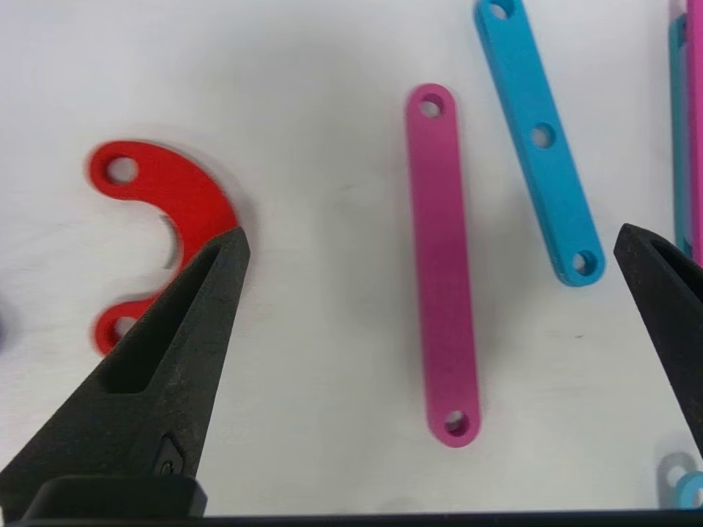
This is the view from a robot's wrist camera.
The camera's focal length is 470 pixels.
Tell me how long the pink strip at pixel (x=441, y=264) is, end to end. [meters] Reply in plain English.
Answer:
I'd put the pink strip at pixel (x=441, y=264) at 0.129 m.
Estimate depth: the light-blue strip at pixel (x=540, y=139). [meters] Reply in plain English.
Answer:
Around 0.181 m.
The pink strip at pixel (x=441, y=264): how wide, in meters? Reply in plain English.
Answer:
Approximately 0.019 m.
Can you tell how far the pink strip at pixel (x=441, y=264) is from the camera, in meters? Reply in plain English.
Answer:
Depth: 0.166 m.
